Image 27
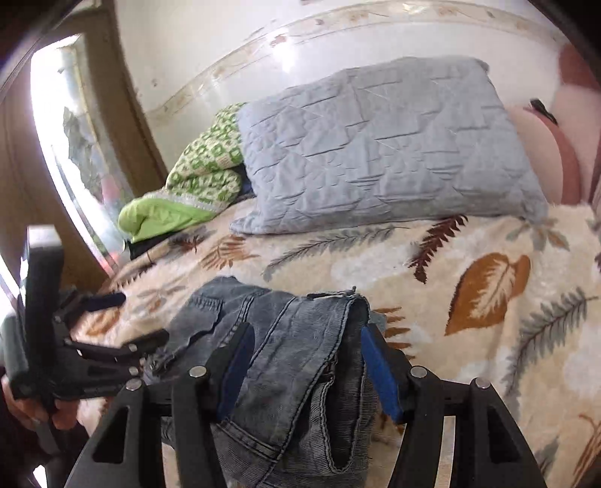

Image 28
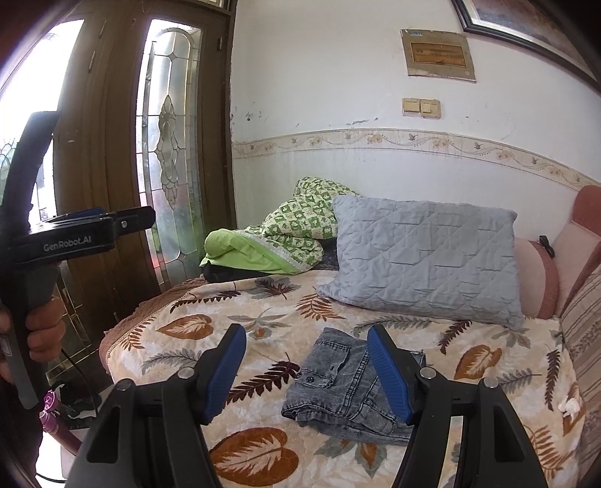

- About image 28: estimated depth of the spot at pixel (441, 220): 61 cm
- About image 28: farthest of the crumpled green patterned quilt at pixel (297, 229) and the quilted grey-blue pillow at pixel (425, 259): the crumpled green patterned quilt
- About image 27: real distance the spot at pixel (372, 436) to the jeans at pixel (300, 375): 8 cm
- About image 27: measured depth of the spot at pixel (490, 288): 22 cm
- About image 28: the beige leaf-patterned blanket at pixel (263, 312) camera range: 64 cm
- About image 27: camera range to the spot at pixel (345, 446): 12 cm
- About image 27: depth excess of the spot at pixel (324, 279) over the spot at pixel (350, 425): 19 cm
